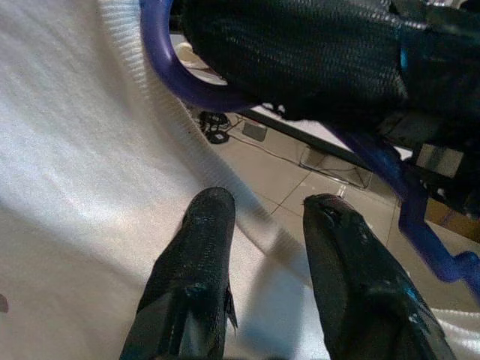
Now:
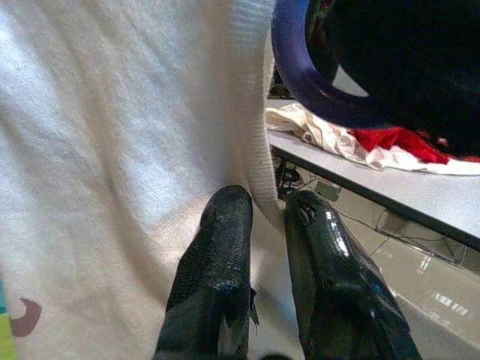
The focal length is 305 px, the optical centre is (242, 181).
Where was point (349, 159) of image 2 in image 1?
hidden
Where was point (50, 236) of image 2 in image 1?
out of view
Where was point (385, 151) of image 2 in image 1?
hidden
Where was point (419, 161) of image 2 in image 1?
hidden
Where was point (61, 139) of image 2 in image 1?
out of view
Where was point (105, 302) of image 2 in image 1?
out of view
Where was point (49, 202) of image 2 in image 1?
out of view
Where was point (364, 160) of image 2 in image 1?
hidden
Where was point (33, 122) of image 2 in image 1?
out of view
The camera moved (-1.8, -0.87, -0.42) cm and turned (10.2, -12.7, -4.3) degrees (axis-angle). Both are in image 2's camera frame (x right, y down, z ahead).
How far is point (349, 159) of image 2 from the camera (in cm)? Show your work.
Same point in image 1: hidden, so can't triangulate
Depth by eye ≈ 70.4 cm
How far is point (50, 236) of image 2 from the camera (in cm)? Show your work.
Same point in image 1: out of view, so can't triangulate
Depth by eye ≈ 13.1 cm
